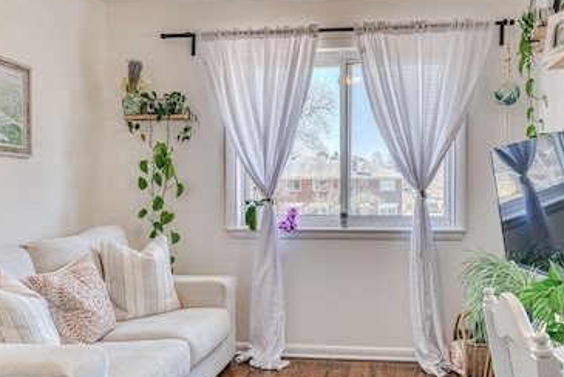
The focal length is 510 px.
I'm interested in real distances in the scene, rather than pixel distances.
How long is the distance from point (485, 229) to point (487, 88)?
961 millimetres

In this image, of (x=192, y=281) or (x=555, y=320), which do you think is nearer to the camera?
(x=555, y=320)

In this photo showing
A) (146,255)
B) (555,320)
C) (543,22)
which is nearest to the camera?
(555,320)

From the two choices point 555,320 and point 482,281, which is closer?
point 555,320

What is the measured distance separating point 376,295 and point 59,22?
278cm

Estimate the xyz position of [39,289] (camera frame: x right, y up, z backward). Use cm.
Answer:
(-116, -49, -252)

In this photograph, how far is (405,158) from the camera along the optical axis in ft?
11.2

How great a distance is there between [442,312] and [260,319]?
126cm

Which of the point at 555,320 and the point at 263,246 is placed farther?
the point at 263,246

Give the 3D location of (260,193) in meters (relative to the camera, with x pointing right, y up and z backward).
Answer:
(-0.15, -0.05, -3.77)

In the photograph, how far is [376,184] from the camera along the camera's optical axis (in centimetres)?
365

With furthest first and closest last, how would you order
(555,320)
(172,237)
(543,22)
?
(172,237)
(543,22)
(555,320)

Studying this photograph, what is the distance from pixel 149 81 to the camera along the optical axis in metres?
3.75

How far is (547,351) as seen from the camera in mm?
721

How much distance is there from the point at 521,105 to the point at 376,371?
2.04 meters

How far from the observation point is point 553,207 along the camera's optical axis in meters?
2.13

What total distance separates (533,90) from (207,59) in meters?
2.22

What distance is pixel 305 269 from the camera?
12.0 ft

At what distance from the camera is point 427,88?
135 inches

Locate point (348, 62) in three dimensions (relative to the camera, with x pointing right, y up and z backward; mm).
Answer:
(481, 889, -3688)

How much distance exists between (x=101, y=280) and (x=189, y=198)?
110 centimetres

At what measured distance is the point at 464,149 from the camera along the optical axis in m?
3.49

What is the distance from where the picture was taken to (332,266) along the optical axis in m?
3.61
